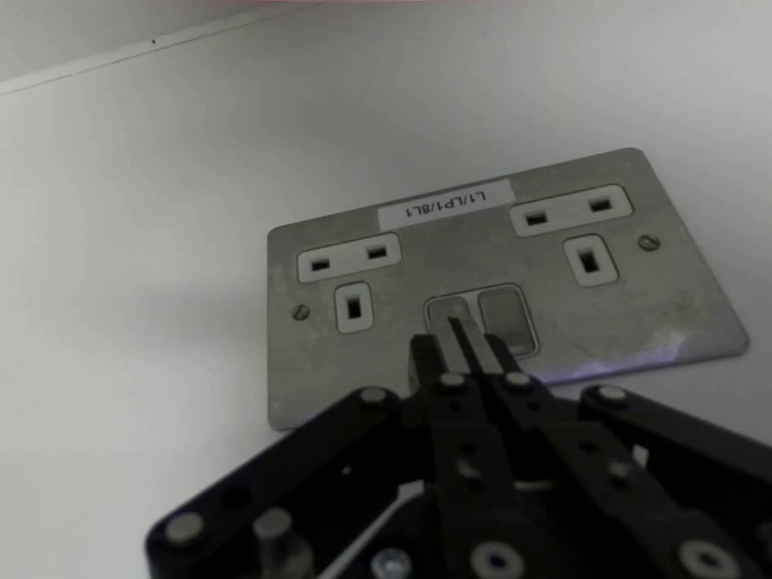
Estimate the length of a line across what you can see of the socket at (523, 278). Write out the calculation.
Real size ≈ 14.6 cm
Edges: (267, 321), (699, 249)
Size in the image = √((699 - 267)² + (321 - 249)²) = 438 px
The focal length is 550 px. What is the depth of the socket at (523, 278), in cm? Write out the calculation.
Distance from the camera = focal length × real size / size in the image = 550 × 14.6 / 438 = 18.3 cm
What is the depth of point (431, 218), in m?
0.208
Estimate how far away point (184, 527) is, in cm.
8.4
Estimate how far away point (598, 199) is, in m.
0.195
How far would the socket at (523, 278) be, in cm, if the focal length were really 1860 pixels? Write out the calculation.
Distance from the camera = focal length × real size / size in the image = 1860 × 14.6 / 438 = 62.0 cm
